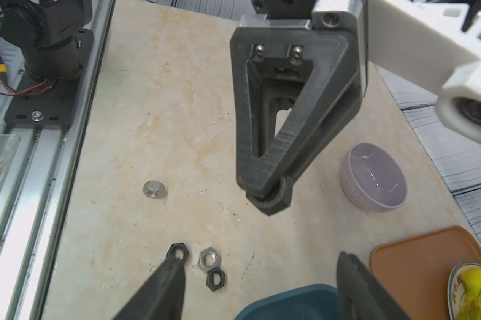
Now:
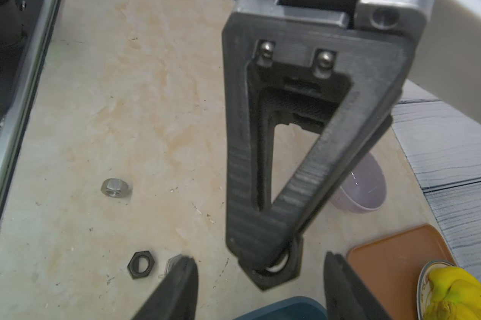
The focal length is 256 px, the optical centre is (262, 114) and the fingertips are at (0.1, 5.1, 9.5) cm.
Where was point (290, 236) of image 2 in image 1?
[280, 174]
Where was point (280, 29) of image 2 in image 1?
[268, 35]
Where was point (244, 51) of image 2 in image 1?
[244, 52]
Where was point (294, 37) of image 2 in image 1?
[276, 39]
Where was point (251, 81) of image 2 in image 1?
[251, 72]
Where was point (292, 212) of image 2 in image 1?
[279, 156]
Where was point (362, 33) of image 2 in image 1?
[320, 31]
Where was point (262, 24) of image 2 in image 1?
[255, 33]
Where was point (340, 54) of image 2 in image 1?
[306, 46]
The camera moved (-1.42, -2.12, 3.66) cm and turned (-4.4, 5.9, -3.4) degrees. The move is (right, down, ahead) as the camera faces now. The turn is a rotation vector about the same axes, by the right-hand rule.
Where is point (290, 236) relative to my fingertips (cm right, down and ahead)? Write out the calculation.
In image 1: (280, 174)
Lens distortion: small
With the camera's turn undone = (280, 174) rotated by (4.4, -5.9, 3.4) degrees = (251, 154)
Parallax in y = 154 − 236 = -82 px
Pixels from centre = 154 − 114 = 40 px
Depth = (focal length × move down − pixels from centre × move ahead) ÷ parallax = (256 × (-2.12) − 40 × 3.66) ÷ (-82) = (-542.72 − 146.4) ÷ (-82) = -689.12 ÷ (-82) = 8.4 cm
Right of the camera ≈ 0.9 cm
Down from the camera ≈ 3.7 cm
Offset = (right, down, depth) − fingertips = (0.9, 3.7, 8.4) − (0.1, 5.1, 9.5) = (0.8, -1.4, -1.1) cm
Between the fingers? maybe
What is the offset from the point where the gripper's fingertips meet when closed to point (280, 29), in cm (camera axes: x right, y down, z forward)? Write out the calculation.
In image 1: (268, 35)
Lens distortion: small
With the camera's turn undone = (268, 35) rotated by (4.4, -5.9, 3.4) degrees = (247, 12)
Parallax in x = 247 − 280 = -33 px
Pixels from centre = 247 − 262 = -15 px
Depth = (focal length × move right − pixels from centre × move ahead) ÷ parallax = (256 × (-1.42) − (-15) × 3.66) ÷ (-33) = (-363.52 − (-54.9)) ÷ (-33) = -308.62 ÷ (-33) = 9.4 cm
Right of the camera ≈ 0.7 cm
Down from the camera ≈ -2.9 cm
Offset = (right, down, depth) − fingertips = (0.7, -2.9, 9.4) − (0.1, 5.1, 9.5) = (0.6, -8.0, -0.1) cm
Between the fingers? no
